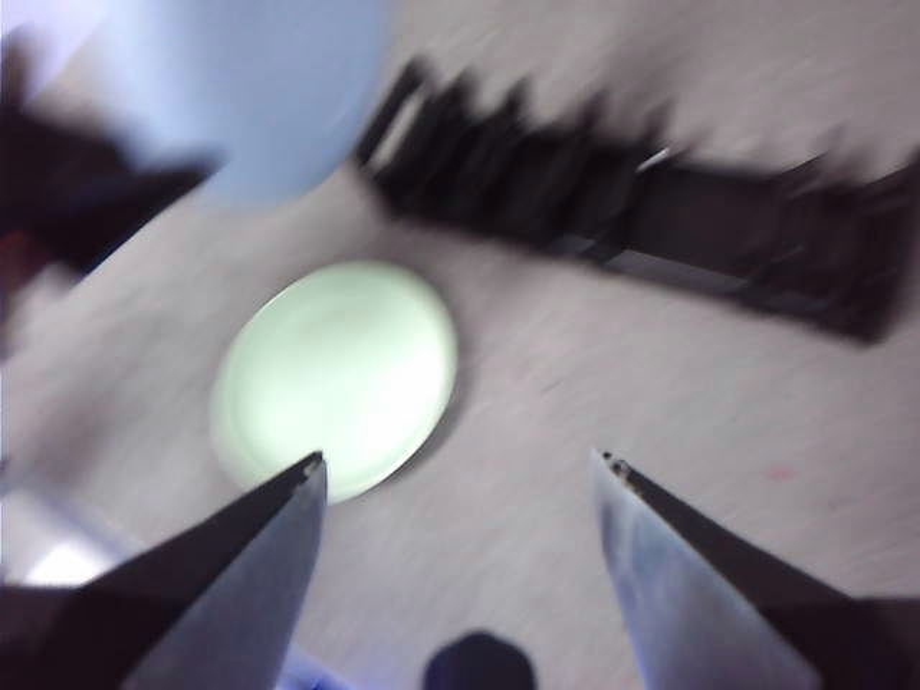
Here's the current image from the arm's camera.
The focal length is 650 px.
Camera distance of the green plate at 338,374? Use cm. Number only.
53.5
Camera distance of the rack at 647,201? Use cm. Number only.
51.3
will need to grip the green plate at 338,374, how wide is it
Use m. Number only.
0.226
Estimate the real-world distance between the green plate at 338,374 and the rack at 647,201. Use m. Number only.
0.285
